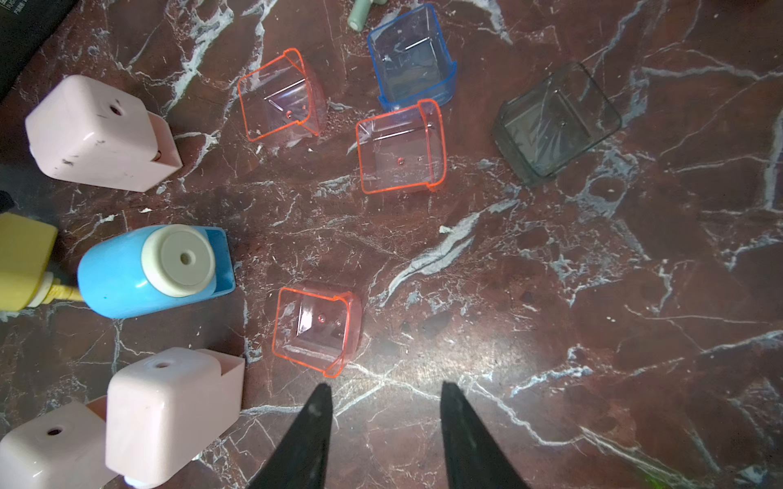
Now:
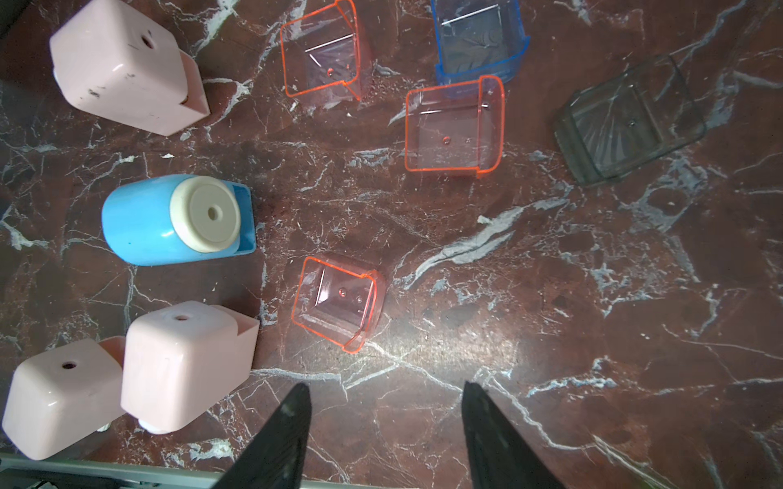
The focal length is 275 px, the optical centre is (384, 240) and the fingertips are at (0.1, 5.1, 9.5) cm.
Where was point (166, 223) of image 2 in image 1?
[139, 273]
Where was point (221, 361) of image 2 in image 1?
[206, 404]
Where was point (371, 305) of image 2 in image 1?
[349, 327]
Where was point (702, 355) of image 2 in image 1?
[667, 330]
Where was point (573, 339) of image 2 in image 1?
[545, 332]
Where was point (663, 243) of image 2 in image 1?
[611, 228]
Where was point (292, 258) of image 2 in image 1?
[271, 292]
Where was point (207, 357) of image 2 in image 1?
[190, 402]
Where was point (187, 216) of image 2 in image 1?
[159, 264]
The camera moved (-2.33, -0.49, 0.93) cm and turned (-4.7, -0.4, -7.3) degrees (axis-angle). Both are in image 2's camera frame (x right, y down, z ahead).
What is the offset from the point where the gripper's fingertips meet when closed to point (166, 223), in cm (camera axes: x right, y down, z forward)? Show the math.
Same point in image 1: (139, 273)
Lens distortion: small
With the camera's turn undone = (139, 273) rotated by (4.7, 0.4, 7.3) degrees = (142, 219)
Disparity in x = 142 - 166 = -24 px
Pixels from centre = 142 - 384 = -242 px
Depth = (focal length · move right - pixels from centre · move ahead) / disparity = (275 · (-2.33) - (-242) · 0.93) / (-24) = (-640.75 - (-225.06)) / (-24) = -415.69 / (-24) = 17.3 cm
Right of the camera = (x - centre x) · depth / focal length = (166 - 384) · 17.3 / 275 = -13.7 cm
Down from the camera = (y - centre y) · depth / focal length = (223 - 240) · 17.3 / 275 = -1.1 cm
From the fingertips = (right, down, depth) - fingertips = (-13.7, -1.1, 17.3) - (0.1, 5.1, 9.5) = (-13.8, -6.2, 7.8) cm
Between the fingers? no
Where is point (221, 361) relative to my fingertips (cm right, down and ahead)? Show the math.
Same point in image 1: (206, 404)
Lens distortion: small
With the camera's turn undone = (206, 404) rotated by (4.7, 0.4, 7.3) degrees = (199, 352)
Disparity in x = 199 - 221 = -22 px
Pixels from centre = 199 - 384 = -185 px
Depth = (focal length · move right - pixels from centre · move ahead) / disparity = (275 · (-2.33) - (-185) · 0.93) / (-22) = (-640.75 - (-172.05)) / (-22) = -468.7 / (-22) = 21.3 cm
Right of the camera ≈ -12.7 cm
Down from the camera ≈ 8.7 cm
From the fingertips = (right, down, depth) - fingertips = (-12.7, 8.7, 21.3) - (0.1, 5.1, 9.5) = (-12.8, 3.6, 11.8) cm
Between the fingers? no
